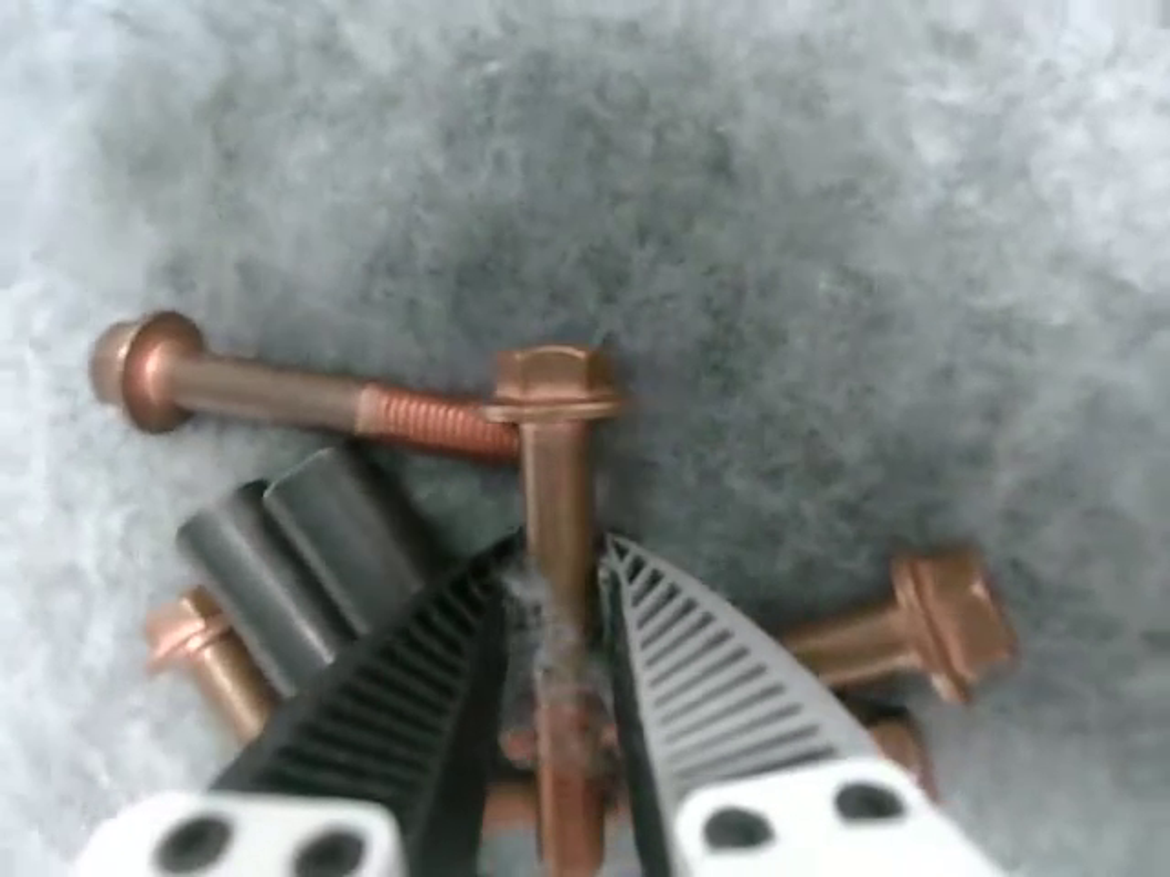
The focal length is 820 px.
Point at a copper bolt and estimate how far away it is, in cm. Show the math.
Pixel: (944, 629)
Opposite edges: (846, 686), (990, 589)
Size in the image = sqrt((990 - 846)**2 + (686 - 589)**2) = 174 px
Physical size ~ 2.2 cm
Depth = focal length * physical size / size in the image = 820 * 2.2 / 174 = 10.4 cm
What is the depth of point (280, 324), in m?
0.139
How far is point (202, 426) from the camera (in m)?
0.147
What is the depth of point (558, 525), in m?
0.109
